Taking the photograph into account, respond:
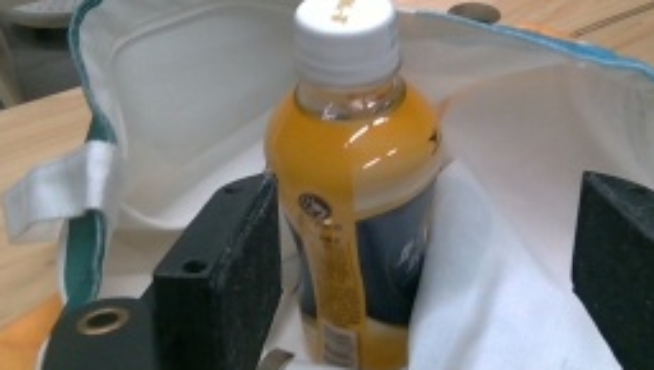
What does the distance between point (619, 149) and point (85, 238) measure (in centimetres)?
22.5

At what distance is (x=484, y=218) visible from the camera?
0.237m

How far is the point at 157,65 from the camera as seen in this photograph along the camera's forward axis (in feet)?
0.791

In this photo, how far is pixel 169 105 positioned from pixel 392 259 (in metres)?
0.126

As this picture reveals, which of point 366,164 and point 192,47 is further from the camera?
point 192,47

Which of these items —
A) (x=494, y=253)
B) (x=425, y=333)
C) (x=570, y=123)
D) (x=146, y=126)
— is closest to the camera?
(x=425, y=333)

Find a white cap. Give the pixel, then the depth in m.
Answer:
(348, 42), 0.150 m

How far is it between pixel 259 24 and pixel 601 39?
1.149ft

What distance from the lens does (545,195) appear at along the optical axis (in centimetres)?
27.8

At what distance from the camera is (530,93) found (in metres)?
0.296

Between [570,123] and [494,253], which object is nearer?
[494,253]

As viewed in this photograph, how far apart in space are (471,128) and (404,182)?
14.7 centimetres

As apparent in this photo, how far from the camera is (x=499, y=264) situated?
0.224m

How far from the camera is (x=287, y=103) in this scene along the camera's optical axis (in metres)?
0.179

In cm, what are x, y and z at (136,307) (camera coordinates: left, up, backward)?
(2.3, -1.5, -6.9)

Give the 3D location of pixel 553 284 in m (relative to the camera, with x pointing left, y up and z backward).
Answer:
(-0.096, -0.042, -0.228)

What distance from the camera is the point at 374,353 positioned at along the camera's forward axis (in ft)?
0.752

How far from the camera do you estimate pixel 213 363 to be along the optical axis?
7.3 centimetres
